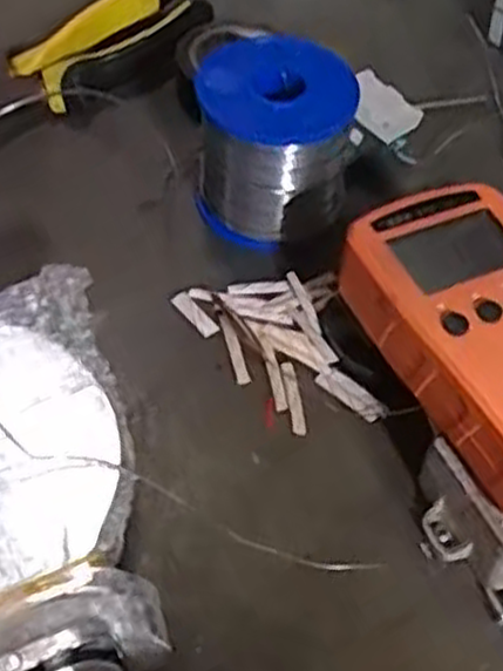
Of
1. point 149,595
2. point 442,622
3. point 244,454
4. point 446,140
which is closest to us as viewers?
point 149,595

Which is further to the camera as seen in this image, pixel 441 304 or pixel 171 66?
pixel 171 66

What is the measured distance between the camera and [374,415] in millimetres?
348

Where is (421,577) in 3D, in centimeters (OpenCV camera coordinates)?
(6.0, 8.6, 30.8)

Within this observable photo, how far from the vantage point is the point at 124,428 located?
309mm

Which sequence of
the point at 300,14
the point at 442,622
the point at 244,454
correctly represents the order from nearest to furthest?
the point at 442,622 < the point at 244,454 < the point at 300,14

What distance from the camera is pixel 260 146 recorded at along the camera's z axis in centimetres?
36.0

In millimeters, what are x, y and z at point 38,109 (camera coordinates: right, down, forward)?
(-102, -108, 443)

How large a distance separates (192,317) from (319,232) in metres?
0.069

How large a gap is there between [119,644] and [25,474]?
67 mm

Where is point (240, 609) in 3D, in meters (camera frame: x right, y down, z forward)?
(-0.004, 0.093, 0.298)

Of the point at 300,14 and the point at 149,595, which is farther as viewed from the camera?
the point at 300,14

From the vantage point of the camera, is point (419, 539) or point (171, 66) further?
point (171, 66)

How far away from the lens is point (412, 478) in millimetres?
332

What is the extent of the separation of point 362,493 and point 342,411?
37 millimetres

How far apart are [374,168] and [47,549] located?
0.241 m

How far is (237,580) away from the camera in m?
0.305

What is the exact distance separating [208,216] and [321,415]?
117mm

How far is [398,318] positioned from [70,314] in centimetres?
11.4

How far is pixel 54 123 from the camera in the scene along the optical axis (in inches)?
17.58

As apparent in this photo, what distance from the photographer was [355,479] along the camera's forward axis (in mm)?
334

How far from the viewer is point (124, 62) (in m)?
0.453

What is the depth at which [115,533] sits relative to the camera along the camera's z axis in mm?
285
